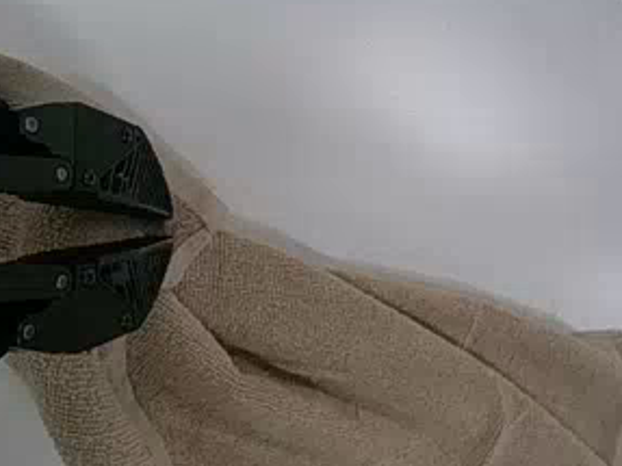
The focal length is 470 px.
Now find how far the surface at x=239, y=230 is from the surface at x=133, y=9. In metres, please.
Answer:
~0.115 m
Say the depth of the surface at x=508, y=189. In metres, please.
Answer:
~0.333 m
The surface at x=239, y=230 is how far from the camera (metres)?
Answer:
~0.239 m
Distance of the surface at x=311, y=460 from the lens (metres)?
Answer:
~0.240 m
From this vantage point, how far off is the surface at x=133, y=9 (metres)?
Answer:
~0.219 m
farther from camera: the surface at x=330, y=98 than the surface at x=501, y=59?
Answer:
no
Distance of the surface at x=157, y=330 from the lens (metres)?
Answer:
~0.200 m
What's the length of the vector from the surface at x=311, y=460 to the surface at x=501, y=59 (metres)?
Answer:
~0.292 m
